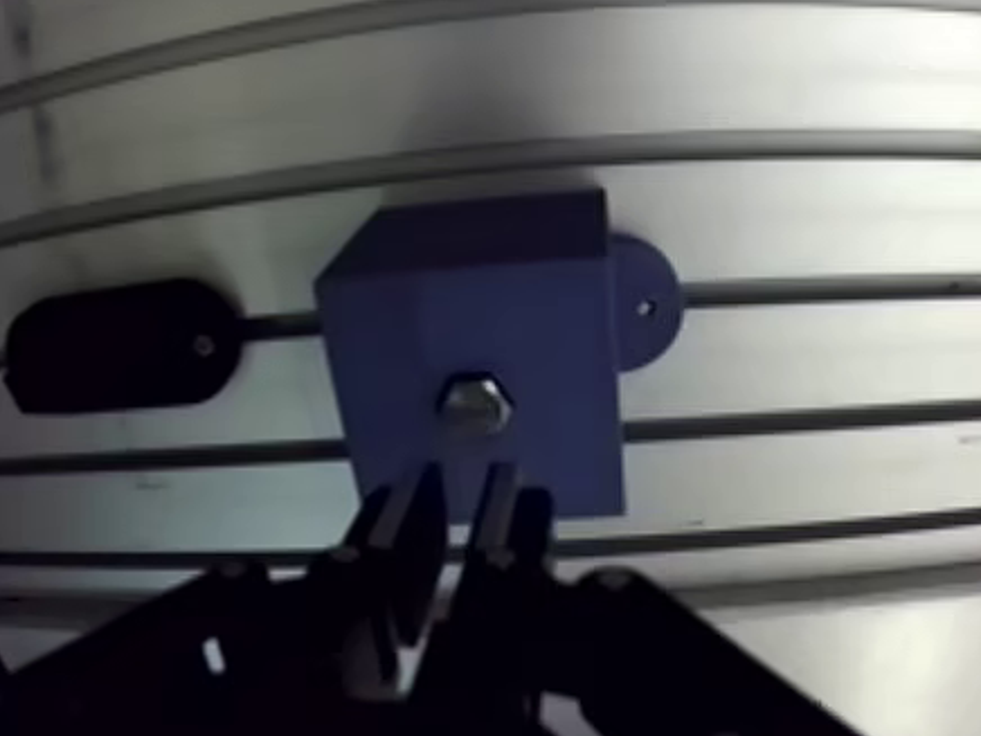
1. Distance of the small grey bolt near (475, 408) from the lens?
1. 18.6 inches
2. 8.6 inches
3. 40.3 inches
2
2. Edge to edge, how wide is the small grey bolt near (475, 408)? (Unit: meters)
0.019 meters
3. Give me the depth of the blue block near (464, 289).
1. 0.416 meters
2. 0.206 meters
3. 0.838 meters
2
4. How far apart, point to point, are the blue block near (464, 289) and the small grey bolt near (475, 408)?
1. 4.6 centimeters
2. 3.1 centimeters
2
